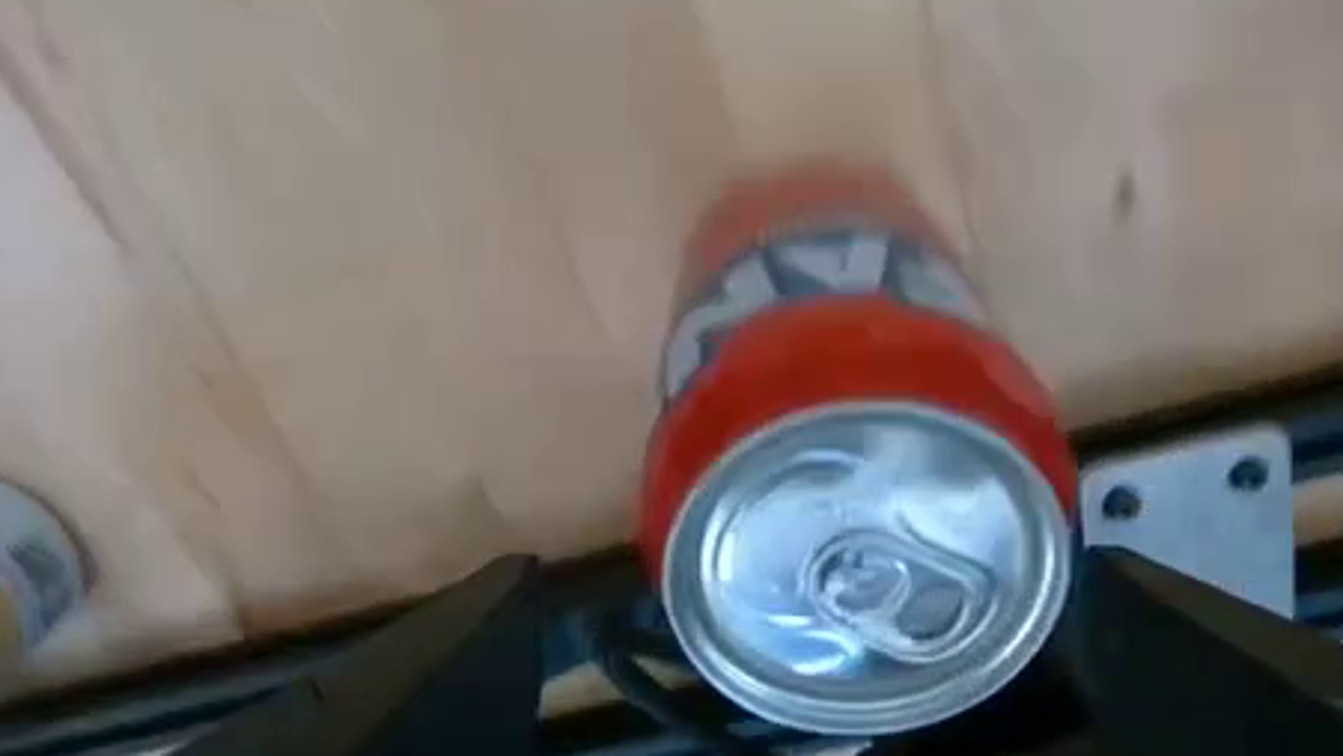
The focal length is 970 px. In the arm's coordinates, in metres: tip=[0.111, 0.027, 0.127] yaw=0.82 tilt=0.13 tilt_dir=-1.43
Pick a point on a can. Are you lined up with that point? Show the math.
Can: at (856, 474)
Going straight down, the gripper lands at: (807, 559)
Gap right in the picture ~ 0.005 m
Gap up in the picture ~ 0.010 m
Picture right, in the arm's axes = (cos(yaw), sin(yaw)) = (cos(0.82), sin(0.82)) = (0.682, 0.731)
Picture up, in the arm's axes = (-sin(yaw), cos(yaw)) = (-0.731, 0.682)
Move = gap right * picture right + gap up * picture up = 0.005 * (0.682, 0.731) + 0.010 * (-0.731, 0.682) = (-0.004, 0.010) m
New position = tip + move = (0.111, 0.027) + (-0.004, 0.010) = (0.107, 0.037) m
Length of the move = sqrt((-0.004)**2 + 0.010**2) = 0.011 m
Lined up (within 0.02 m)? 0.011 < 0.02, so yes
